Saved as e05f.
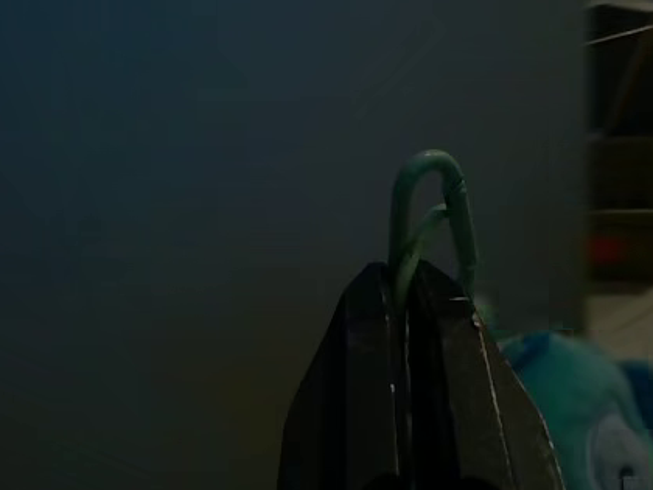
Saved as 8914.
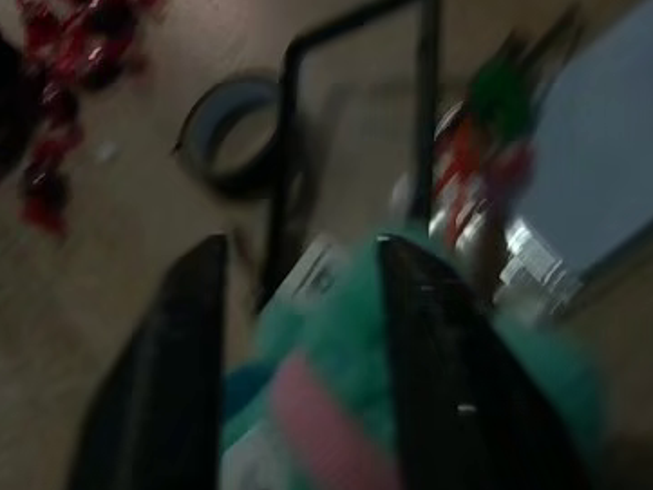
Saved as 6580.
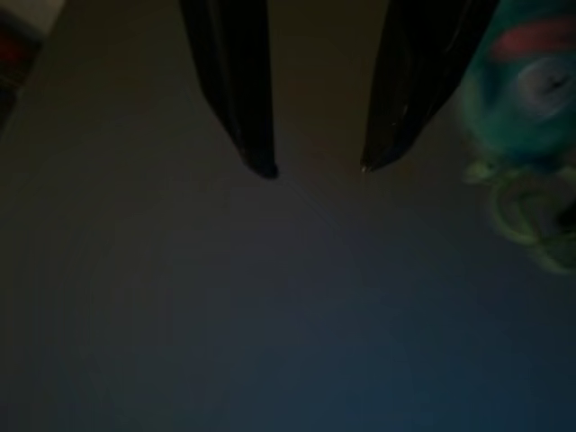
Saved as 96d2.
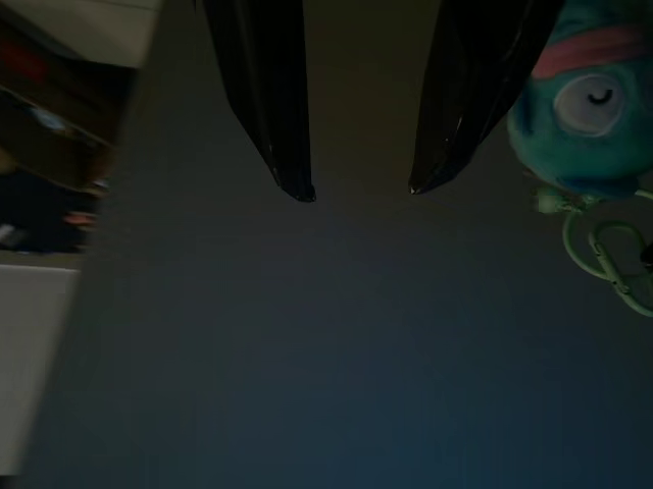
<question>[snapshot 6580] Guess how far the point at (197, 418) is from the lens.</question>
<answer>28.9 centimeters</answer>
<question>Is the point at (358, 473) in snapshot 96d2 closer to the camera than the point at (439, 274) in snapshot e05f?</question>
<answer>nope</answer>
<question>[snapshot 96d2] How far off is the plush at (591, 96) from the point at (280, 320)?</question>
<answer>28.6 centimeters</answer>
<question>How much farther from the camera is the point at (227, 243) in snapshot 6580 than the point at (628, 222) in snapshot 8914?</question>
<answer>17.4 centimeters</answer>
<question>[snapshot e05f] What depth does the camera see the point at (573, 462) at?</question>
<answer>11.2 centimeters</answer>
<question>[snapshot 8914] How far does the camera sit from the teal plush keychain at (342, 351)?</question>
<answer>15.1 centimeters</answer>
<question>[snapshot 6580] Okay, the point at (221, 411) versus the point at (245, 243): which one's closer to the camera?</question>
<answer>the point at (221, 411)</answer>
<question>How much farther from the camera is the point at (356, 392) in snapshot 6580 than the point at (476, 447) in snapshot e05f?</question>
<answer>24.5 centimeters</answer>
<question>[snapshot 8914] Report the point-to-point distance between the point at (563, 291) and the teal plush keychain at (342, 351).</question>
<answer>6.6 centimeters</answer>
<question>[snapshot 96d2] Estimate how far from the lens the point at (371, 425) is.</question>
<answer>34.8 centimeters</answer>
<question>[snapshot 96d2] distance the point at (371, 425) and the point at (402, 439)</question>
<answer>2.9 centimeters</answer>
